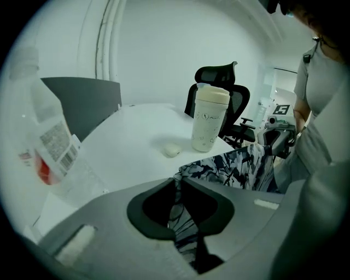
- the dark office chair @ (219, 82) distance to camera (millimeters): 424
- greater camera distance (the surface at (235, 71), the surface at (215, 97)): surface at (235, 71)
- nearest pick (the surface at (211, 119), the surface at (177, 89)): surface at (211, 119)
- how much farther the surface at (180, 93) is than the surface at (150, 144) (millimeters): 780
